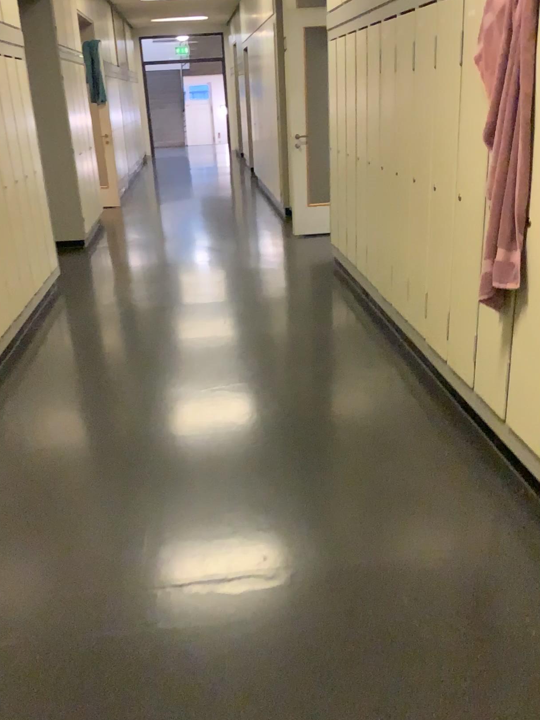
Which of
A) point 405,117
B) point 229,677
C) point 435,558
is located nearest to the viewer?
point 229,677

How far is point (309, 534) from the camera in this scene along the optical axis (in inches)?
96.0

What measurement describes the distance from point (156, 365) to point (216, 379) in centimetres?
43

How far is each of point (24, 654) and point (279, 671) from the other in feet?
2.38

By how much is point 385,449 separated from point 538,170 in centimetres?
129

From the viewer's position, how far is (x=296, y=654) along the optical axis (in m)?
1.92

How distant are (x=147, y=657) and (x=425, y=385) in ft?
6.99

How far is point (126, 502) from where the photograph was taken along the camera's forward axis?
106 inches

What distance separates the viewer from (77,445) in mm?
3166

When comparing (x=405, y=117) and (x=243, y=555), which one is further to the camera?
(x=405, y=117)

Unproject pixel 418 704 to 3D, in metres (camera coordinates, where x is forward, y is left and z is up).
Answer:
(1.75, -0.37, -0.85)

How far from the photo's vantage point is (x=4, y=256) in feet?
13.7

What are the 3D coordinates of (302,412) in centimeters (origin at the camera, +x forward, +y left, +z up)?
(336, -16, -25)

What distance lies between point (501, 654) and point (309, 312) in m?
3.10

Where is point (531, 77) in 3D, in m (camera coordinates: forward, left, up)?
(2.25, -0.83, 0.90)

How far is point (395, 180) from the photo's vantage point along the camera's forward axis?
3.91m

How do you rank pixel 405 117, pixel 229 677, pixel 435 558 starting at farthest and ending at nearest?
pixel 405 117
pixel 435 558
pixel 229 677

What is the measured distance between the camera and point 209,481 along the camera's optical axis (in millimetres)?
2801

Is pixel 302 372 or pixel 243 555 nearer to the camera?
pixel 243 555

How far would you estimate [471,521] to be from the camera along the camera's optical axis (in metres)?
2.47

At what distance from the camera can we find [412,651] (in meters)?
1.91

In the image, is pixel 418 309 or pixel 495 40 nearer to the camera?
pixel 495 40

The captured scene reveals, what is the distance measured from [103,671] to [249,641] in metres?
0.40
